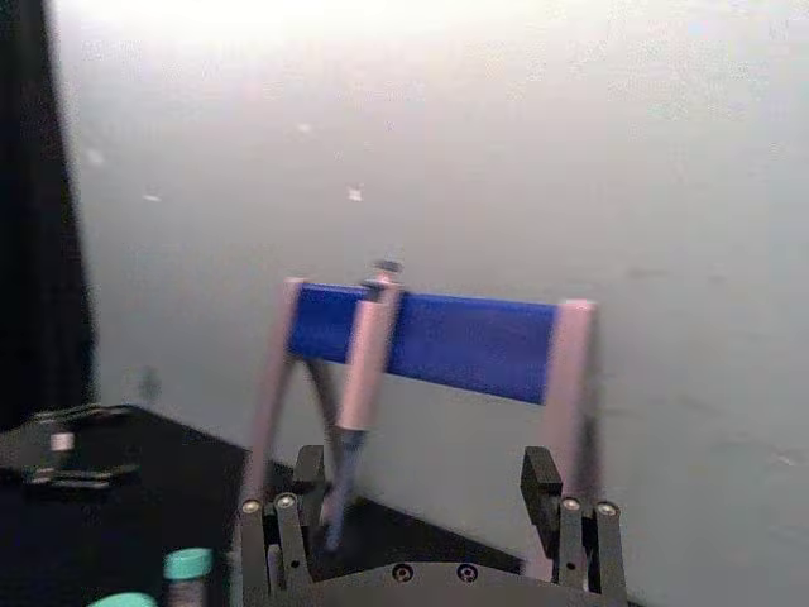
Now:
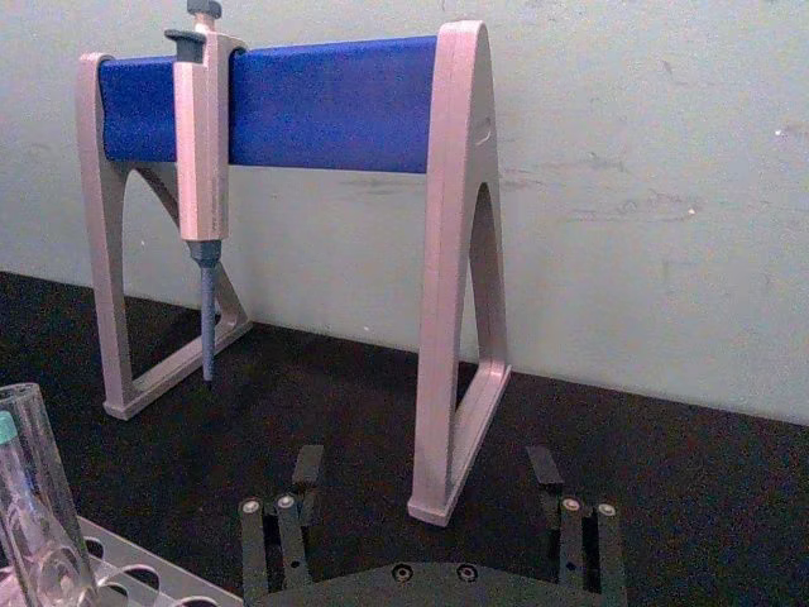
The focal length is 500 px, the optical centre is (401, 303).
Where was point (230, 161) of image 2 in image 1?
[387, 371]
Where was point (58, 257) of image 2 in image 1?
[205, 410]
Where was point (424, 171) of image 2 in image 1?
[538, 402]
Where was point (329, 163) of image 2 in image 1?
[463, 384]
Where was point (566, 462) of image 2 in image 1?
out of view
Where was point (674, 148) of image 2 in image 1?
[764, 402]
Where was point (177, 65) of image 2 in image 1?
[362, 302]
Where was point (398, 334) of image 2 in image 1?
[495, 534]
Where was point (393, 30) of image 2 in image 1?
[518, 281]
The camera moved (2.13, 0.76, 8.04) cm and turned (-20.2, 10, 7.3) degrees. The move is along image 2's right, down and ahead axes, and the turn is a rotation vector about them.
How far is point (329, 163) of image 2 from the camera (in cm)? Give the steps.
Match in image 1: (463, 384)
Lens distortion: small
With the camera's turn undone = (463, 384) rotated by (20.2, -10, -7.3) degrees = (373, 203)
Disparity in x = 373 - 329 = 44 px
Pixels from centre = 373 - 401 = -28 px
Depth = (focal length * move right - pixels from centre * move ahead) / disparity = (500 * 2.13 - (-28) * 8.04) / 44 = (1065 - (-225.12)) / 44 = 1290.12 / 44 = 29.3 cm
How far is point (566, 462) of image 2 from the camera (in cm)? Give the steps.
Match in image 1: out of view, so can't triangulate
Estimated depth ≈ 34.4 cm
